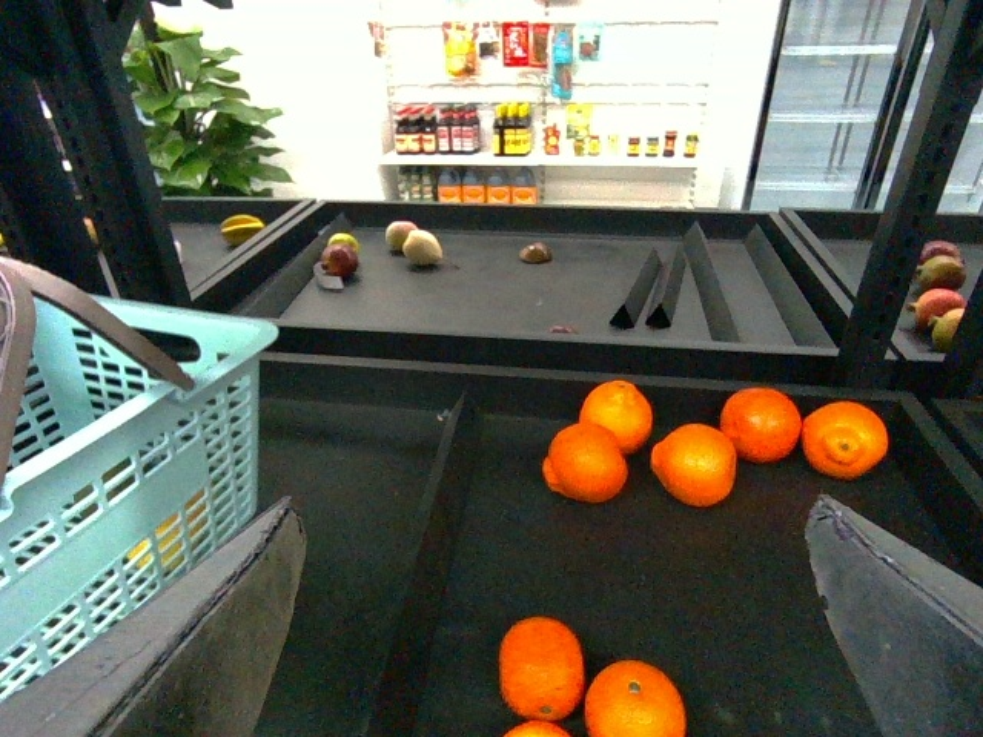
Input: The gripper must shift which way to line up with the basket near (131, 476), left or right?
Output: left
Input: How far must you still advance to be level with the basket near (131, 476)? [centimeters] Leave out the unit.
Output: 23
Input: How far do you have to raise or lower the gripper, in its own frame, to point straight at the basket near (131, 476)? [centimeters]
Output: down 18
